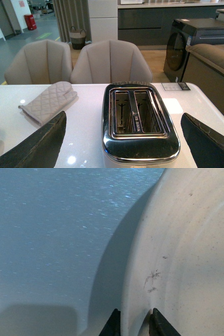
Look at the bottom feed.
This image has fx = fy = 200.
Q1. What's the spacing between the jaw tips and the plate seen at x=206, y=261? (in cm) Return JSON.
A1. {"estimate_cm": 4.9}

